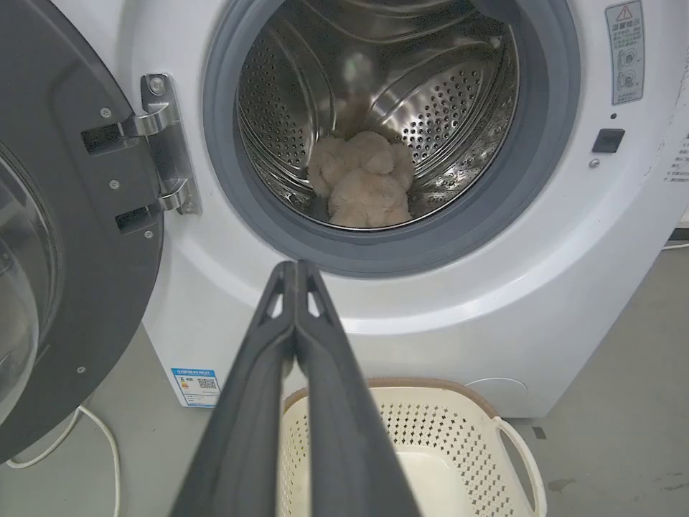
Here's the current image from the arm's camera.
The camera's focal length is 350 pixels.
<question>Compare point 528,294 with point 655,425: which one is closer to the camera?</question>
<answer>point 528,294</answer>
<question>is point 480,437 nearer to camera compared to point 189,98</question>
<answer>no</answer>
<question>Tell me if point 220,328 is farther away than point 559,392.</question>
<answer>no</answer>
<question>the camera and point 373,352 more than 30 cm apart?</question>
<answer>yes</answer>
